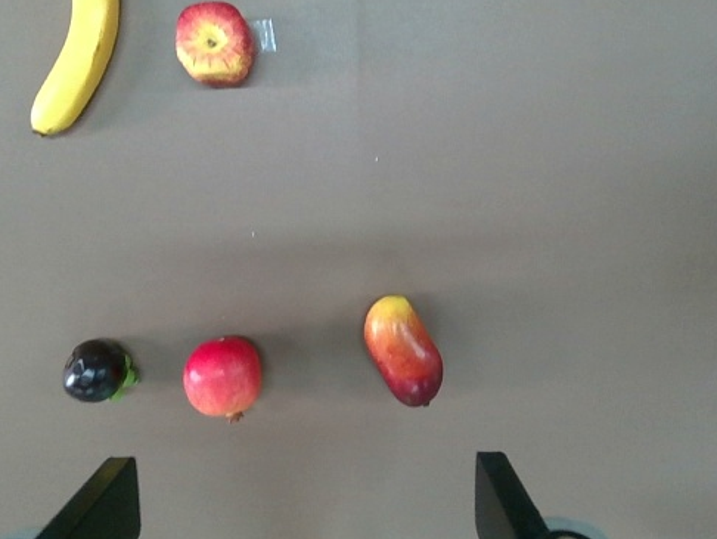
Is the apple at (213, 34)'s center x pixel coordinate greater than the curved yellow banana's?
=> yes
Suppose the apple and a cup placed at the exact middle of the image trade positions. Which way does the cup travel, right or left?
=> left
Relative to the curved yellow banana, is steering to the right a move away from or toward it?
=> away from
